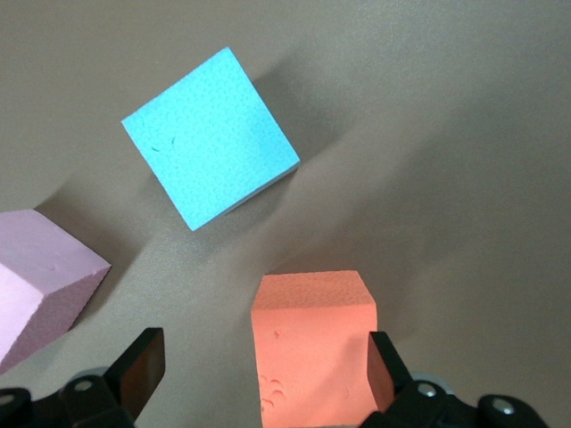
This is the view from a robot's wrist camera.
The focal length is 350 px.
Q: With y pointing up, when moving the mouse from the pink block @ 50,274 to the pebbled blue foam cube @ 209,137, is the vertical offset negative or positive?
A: Positive
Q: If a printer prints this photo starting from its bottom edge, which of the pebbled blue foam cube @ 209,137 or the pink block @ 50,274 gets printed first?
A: The pink block
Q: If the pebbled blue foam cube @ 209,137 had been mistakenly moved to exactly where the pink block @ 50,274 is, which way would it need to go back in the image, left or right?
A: Right
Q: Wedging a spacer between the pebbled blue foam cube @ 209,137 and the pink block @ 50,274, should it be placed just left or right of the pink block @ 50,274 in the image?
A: Right
